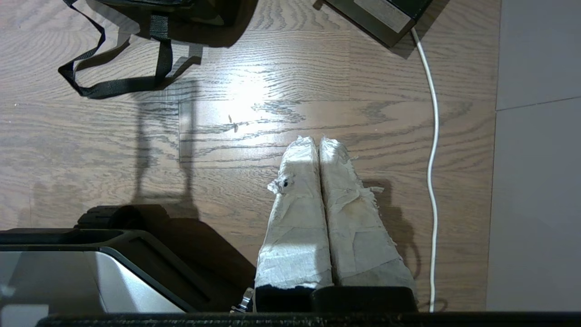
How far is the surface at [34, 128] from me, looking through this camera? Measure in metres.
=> 0.576 metres or so.
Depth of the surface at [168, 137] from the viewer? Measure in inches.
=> The surface at [168, 137] sits about 22.5 inches away.
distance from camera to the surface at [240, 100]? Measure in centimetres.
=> Depth: 56.6 centimetres.
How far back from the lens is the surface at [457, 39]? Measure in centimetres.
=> About 55.0 centimetres from the camera.
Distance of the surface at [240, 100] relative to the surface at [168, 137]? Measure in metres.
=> Somewhere around 0.160 metres.
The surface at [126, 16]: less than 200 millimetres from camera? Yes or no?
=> no
